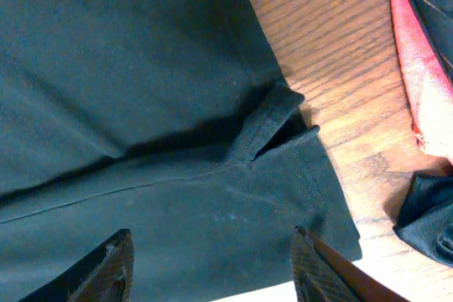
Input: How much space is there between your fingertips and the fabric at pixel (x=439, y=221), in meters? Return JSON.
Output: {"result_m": 0.159}
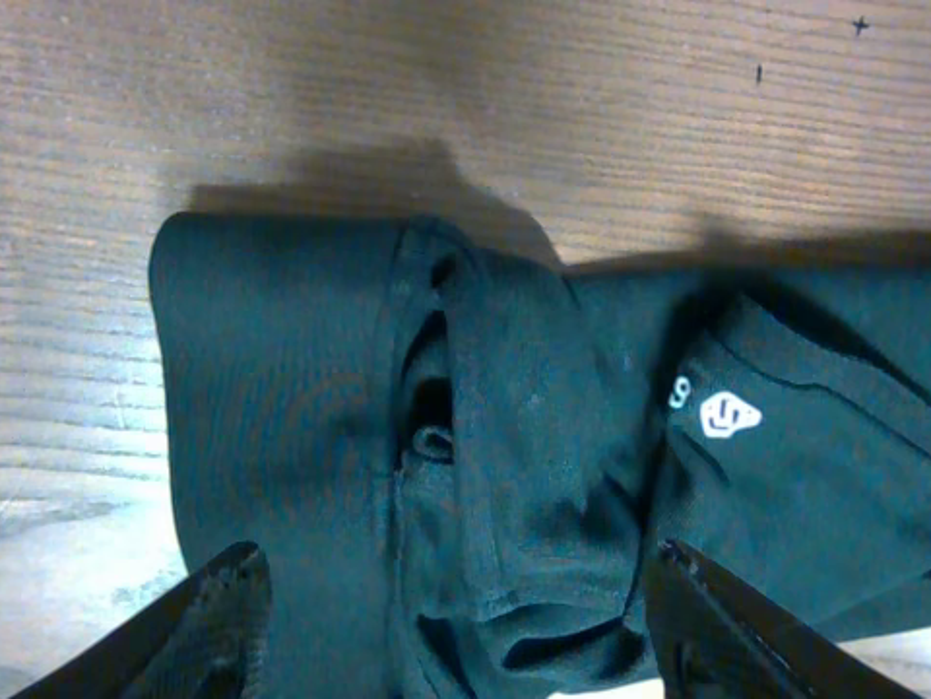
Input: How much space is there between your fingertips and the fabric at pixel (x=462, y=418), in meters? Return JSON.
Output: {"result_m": 0.076}
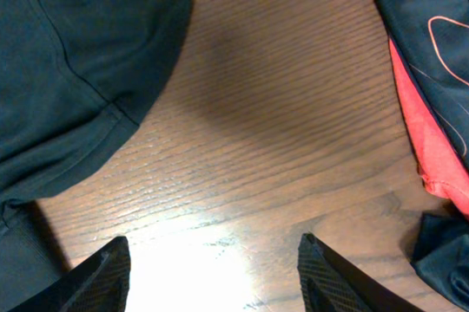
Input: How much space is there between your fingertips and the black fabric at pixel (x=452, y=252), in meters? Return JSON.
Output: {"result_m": 0.201}
